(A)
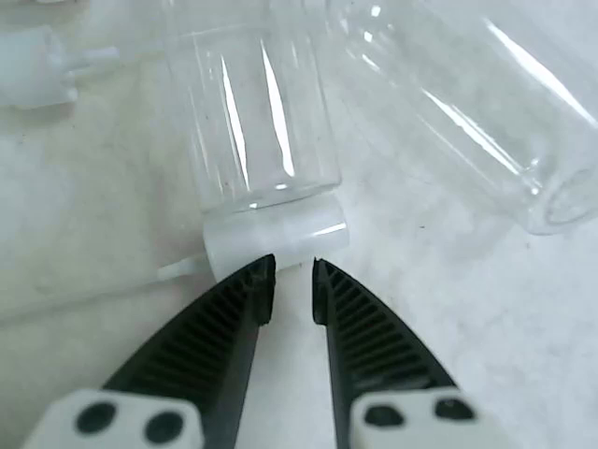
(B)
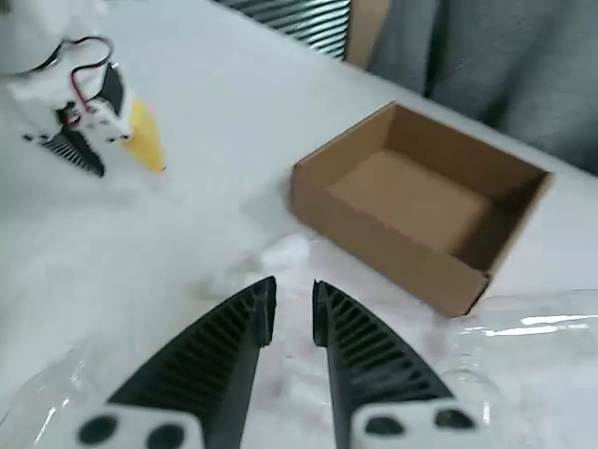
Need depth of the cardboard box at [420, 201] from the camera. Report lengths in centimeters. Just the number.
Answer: 37.8
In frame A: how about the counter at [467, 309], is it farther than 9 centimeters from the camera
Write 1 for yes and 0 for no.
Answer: 1
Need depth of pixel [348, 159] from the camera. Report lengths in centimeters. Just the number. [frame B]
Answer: 37.8
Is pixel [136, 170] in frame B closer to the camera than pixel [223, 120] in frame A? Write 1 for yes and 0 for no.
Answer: 0
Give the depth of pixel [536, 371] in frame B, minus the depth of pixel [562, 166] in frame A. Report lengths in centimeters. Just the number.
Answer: 10.1
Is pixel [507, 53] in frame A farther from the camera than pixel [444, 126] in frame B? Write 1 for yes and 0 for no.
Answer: 0
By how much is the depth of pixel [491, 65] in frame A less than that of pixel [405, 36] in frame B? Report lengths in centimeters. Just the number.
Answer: 35.3
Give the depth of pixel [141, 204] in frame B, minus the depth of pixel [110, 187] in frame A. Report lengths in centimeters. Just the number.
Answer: 17.6
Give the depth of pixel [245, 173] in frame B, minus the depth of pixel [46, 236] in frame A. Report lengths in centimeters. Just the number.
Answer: 21.7
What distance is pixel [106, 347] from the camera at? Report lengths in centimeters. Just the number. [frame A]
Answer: 15.1
